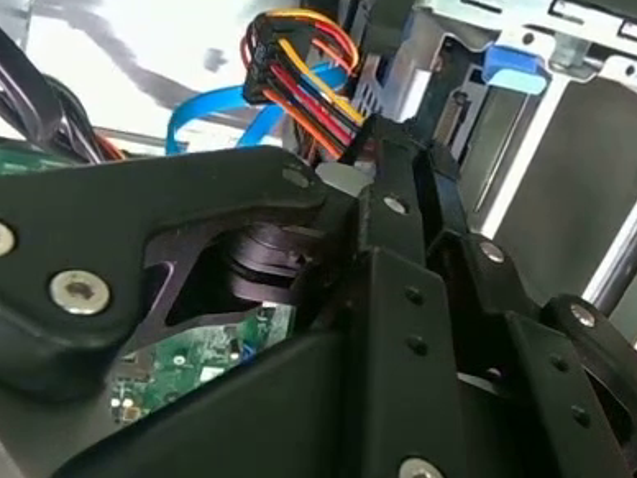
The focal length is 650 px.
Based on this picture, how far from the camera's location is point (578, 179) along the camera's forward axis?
253 millimetres

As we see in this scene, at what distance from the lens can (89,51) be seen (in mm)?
309

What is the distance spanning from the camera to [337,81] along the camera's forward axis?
9.19 inches

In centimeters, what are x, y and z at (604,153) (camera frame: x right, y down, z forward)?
(10.8, -3.2, 23.7)

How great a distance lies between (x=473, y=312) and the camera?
109 mm

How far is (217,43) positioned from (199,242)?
0.794ft

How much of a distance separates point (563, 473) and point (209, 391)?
0.133ft

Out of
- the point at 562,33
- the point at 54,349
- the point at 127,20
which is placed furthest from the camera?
the point at 127,20

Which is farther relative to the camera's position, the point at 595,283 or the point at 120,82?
the point at 120,82

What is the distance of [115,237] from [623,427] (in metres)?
0.082

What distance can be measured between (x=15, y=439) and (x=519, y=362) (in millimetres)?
63

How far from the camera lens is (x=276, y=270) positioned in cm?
11.2

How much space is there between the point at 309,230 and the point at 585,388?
49mm

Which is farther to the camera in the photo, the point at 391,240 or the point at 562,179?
the point at 562,179

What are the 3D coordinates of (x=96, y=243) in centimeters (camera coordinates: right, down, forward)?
(-2.6, 0.0, 7.9)

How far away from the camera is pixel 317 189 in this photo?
0.112 metres

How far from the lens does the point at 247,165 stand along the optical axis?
0.108m

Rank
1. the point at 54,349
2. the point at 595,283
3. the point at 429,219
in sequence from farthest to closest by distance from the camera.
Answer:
1. the point at 595,283
2. the point at 429,219
3. the point at 54,349

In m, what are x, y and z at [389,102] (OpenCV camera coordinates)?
(0.023, -0.043, 0.205)

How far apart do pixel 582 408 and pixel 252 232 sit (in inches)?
2.18

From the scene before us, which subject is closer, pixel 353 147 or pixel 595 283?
pixel 353 147

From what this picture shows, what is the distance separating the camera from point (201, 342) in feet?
1.304

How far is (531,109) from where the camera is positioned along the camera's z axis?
190 millimetres
